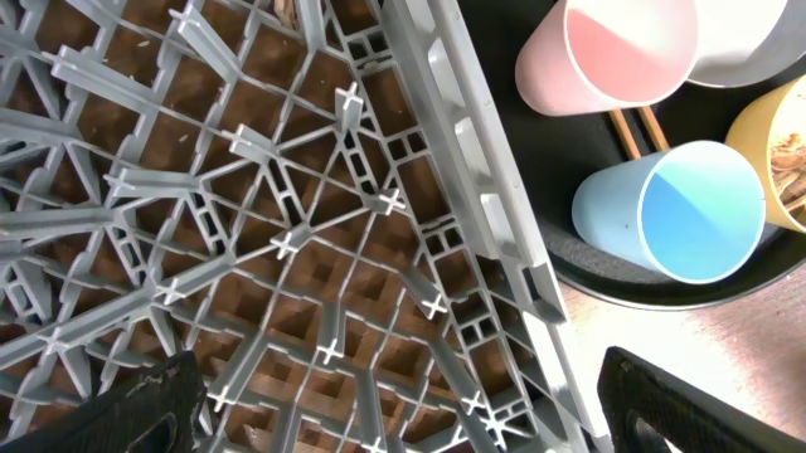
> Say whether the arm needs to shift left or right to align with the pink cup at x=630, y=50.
Should be right.
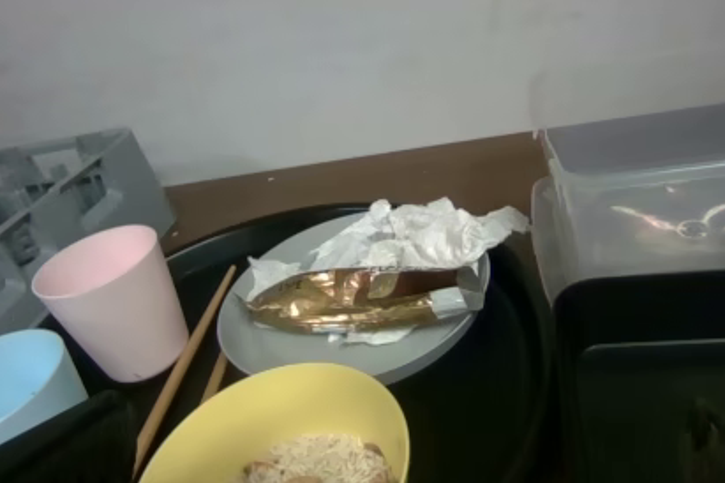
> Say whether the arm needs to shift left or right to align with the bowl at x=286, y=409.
Should be left.
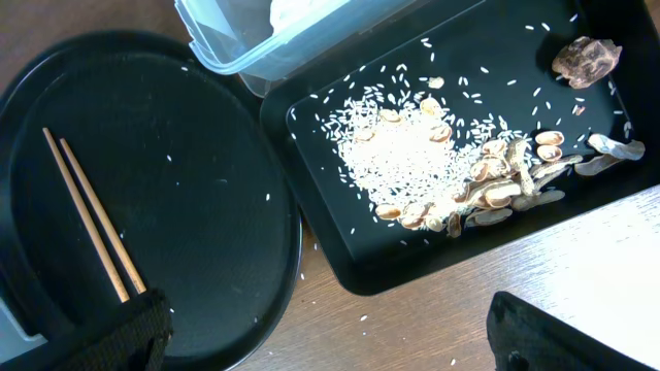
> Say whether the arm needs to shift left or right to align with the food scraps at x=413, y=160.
Should be right.
